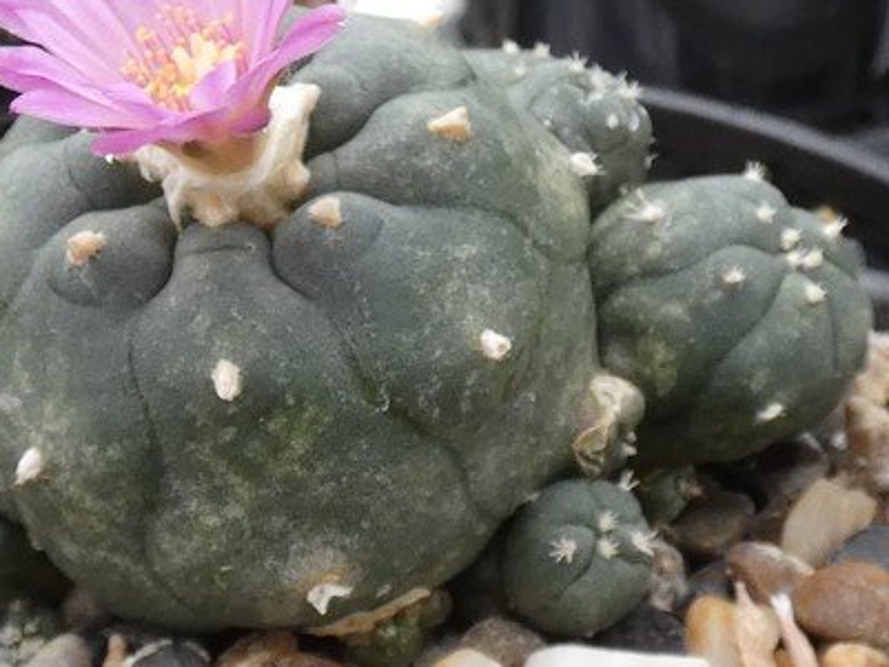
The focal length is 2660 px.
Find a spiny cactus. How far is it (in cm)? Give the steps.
Pixel: (726, 315)
Edges: (666, 185), (783, 437)
Span in the image = sqrt((783 - 666)**2 + (437 - 185)**2) = 278 px
Real span ~ 2.3 cm
Depth = focal length * real span / span in the image = 2660 * 2.3 / 278 = 22.0 cm
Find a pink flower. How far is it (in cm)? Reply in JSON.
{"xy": [160, 7], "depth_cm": 19.3}
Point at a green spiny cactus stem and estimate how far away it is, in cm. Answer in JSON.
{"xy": [278, 349], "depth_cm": 19.1}
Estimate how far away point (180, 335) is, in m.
0.19
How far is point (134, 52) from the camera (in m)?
0.19
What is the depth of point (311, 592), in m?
0.20
